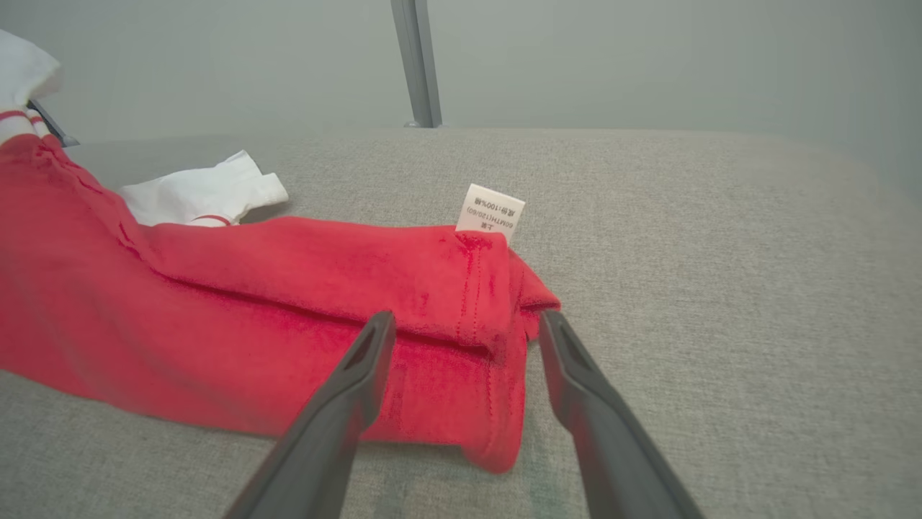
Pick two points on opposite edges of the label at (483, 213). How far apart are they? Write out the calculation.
Actual size ≈ 2.6 cm
Opposite edges: (462, 206), (517, 224)
Size in pixels = sqrt((517 - 462)^2 + (224 - 206)^2) = 58 px
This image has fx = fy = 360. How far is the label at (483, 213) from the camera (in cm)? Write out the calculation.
Depth = focal length * actual size / size in pixels = 360 * 2.6 / 58 = 16.1 cm
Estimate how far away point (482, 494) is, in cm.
13.0
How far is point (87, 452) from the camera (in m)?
0.151
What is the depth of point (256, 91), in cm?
68.3
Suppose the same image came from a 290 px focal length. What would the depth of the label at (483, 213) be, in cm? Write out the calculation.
Depth = focal length * actual size / size in pixels = 290 * 2.6 / 58 = 13.0 cm
